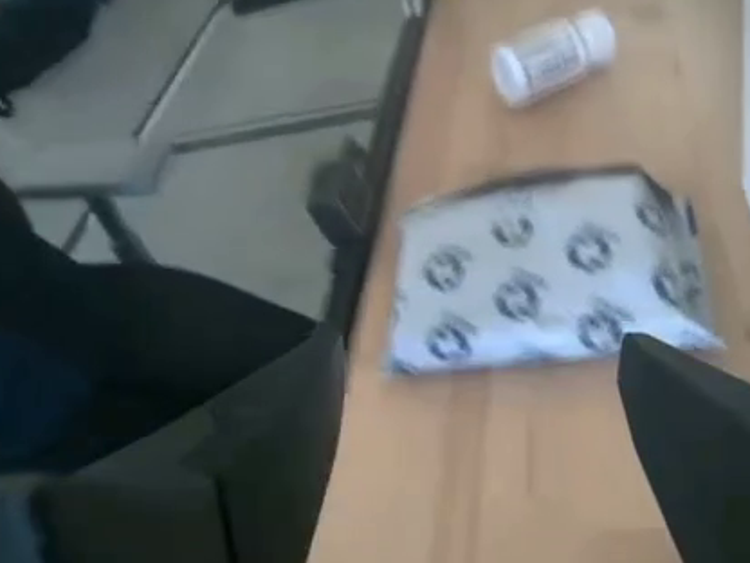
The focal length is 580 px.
Need to know how long the grey-white pack at (552, 271) is before moving on. In cm, please.
About 18.5 centimetres
